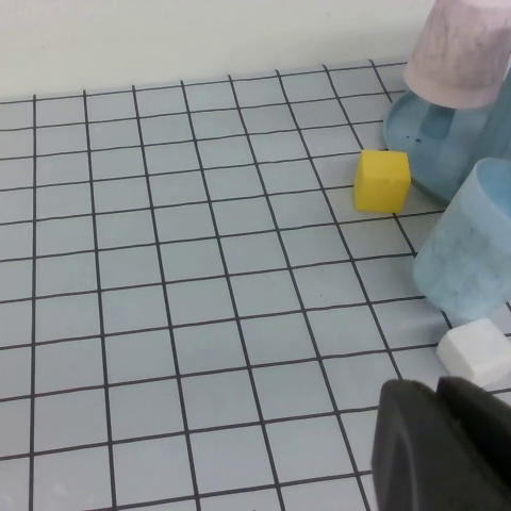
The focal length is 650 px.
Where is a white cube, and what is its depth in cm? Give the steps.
Position in the image: (477, 352)
Opposite edges: (455, 328), (498, 380)
Apparent span = √((498 − 455)² + (380 − 328)²) = 67 px
True span ≈ 4.6 cm
Distance from the camera = focal length × true span / apparent span = 650 × 4.6 / 67 = 44.6 cm
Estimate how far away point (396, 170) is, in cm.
54.7
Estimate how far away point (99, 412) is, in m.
0.443
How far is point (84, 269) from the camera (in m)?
0.528
